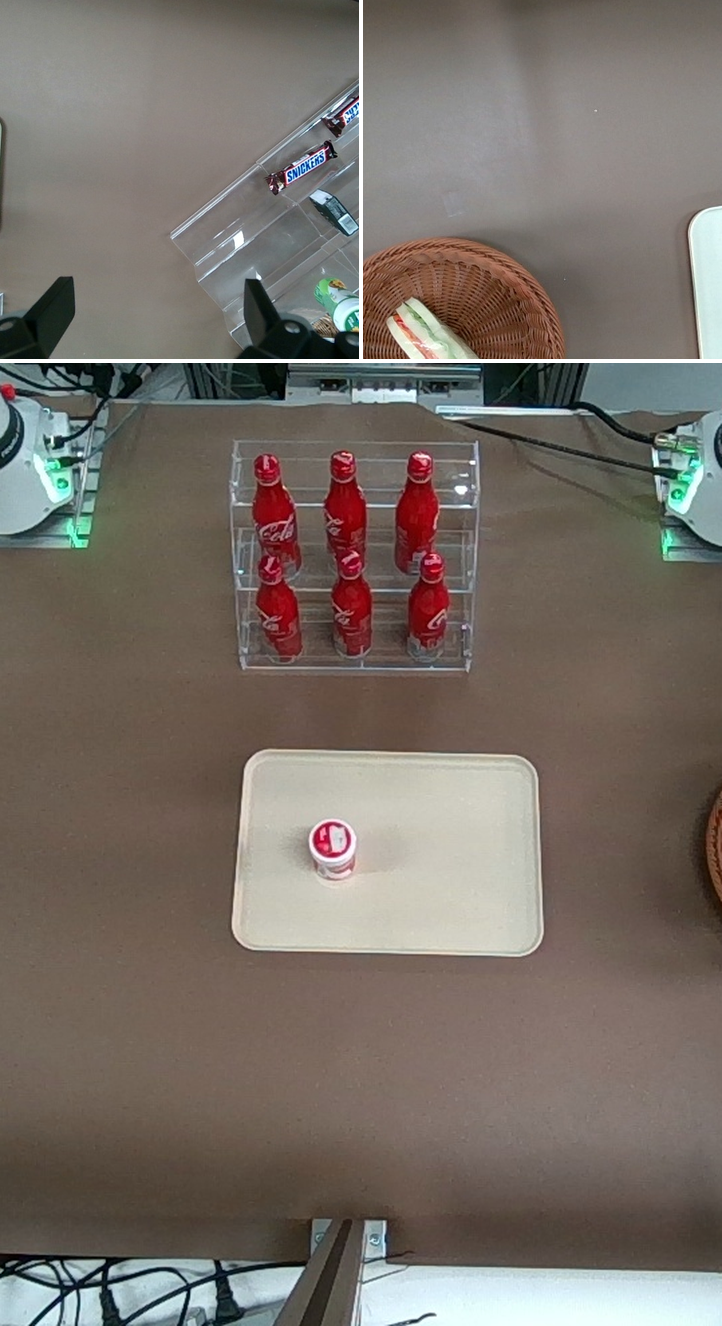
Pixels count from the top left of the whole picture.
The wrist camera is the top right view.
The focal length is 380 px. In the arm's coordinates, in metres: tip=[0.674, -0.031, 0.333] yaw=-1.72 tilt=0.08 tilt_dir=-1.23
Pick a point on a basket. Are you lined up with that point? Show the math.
Basket: pixel (516, 312)
Spot straight below the gripper: (481, 244)
Gap right in the image ≈ 0.043 m
Gap up in the image ≈ -0.098 m
Image right, in the arm's axes = (cos(yaw), sin(yaw)) = (cos(-1.72), sin(-1.72)) = (-0.149, -0.989)
Image up, in the arm's axes = (-sin(yaw), cos(yaw)) = (0.989, -0.149)
Move = gap right × image right + gap up × image up = 0.043 × (-0.149, -0.989) + (-0.098) × (0.989, -0.149) = (-0.103, -0.028) m
New position = tip + move = (0.674, -0.031) + (-0.103, -0.028) = (0.571, -0.059) m
Distance to move = √((-0.103)² + (-0.028)²) = 0.107 m
Lined up (within 0.02 m)? 0.107 ≥ 0.02, so no
